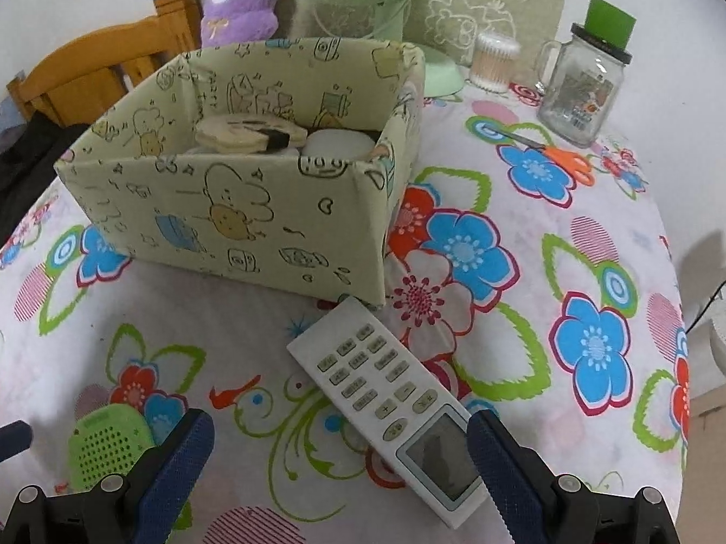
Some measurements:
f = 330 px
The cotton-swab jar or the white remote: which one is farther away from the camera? cotton-swab jar
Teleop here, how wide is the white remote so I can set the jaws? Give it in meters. 0.044
